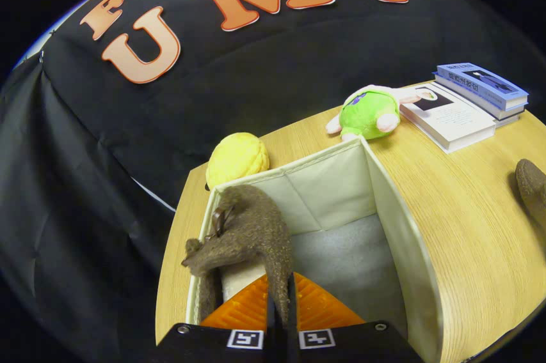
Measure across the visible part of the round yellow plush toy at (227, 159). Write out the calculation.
True size: about 14.4 cm
Edge pixels: (206, 167), (265, 146)
Apparent size = sqrt((265 - 206)^2 + (167 - 146)^2) = 63 px
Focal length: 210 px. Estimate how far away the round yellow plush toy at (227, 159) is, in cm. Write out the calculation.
Depth = focal length * true size / apparent size = 210 * 14.4 / 63 = 48.0 cm
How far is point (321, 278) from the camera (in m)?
0.27
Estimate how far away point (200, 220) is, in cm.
49.6
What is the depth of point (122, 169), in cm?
75.8
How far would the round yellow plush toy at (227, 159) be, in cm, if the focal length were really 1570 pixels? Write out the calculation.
Depth = focal length * true size / apparent size = 1570 * 14.4 / 63 = 358.9 cm
